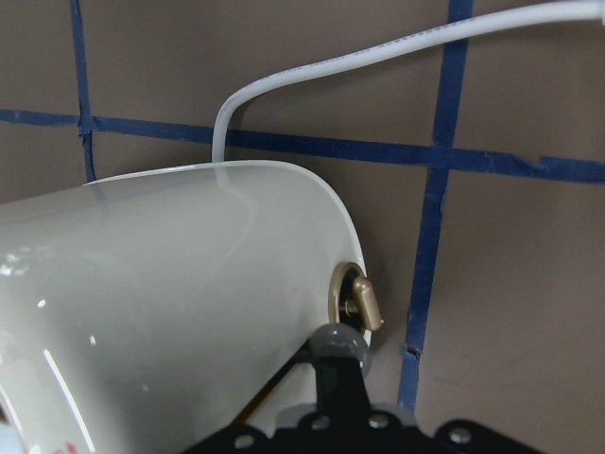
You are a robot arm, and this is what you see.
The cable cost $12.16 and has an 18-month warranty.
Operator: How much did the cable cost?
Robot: The cable cost $12.16.
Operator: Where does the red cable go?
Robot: The cable is white, not red.
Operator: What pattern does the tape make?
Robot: A grid of crossing lines.
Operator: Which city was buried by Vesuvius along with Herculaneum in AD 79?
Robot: Pompeii was buried along with Herculaneum.
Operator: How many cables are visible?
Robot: Just one.
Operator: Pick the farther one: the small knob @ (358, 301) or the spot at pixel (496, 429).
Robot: The spot at pixel (496, 429) is deeper.
